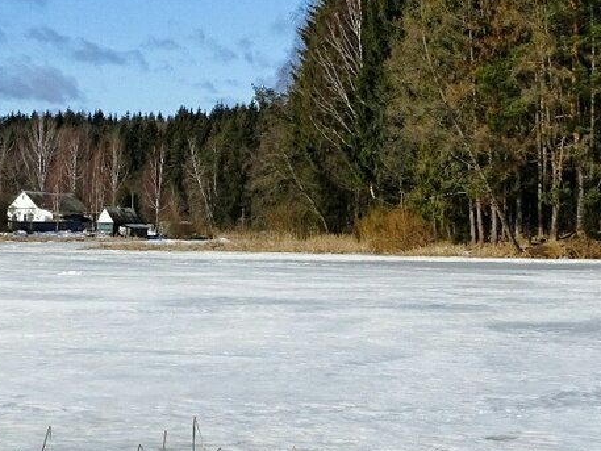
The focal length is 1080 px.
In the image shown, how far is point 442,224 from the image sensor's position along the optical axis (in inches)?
1522

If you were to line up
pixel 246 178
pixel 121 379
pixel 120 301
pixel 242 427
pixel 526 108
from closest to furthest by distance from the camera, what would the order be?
pixel 242 427
pixel 121 379
pixel 120 301
pixel 526 108
pixel 246 178

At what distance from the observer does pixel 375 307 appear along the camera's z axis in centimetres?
1539

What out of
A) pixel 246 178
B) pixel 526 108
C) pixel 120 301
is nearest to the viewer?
pixel 120 301

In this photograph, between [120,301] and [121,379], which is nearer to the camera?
[121,379]

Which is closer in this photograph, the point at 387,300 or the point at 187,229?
the point at 387,300

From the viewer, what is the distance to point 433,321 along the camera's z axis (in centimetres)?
1341

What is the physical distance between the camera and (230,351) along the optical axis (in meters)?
10.5

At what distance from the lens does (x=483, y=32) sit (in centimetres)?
3612

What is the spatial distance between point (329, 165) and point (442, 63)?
9377 millimetres

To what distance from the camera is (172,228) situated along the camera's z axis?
231 feet

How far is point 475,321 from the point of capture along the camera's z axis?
13.4 metres

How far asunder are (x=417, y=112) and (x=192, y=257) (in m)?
8.80

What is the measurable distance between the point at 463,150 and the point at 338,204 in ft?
34.1

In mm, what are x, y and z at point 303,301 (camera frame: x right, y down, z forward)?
(33, 1127, 16234)

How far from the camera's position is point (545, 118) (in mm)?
35383

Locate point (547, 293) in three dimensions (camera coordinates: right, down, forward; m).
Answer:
(4.06, 1.11, 18.05)

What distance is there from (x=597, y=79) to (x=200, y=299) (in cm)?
2189

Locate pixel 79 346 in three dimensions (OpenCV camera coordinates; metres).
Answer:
(-2.20, 1.20, 10.80)

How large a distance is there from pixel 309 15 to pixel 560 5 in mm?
17006

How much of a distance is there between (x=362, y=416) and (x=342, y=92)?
120 ft

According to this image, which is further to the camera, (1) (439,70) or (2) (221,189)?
(2) (221,189)

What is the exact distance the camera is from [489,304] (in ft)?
52.2
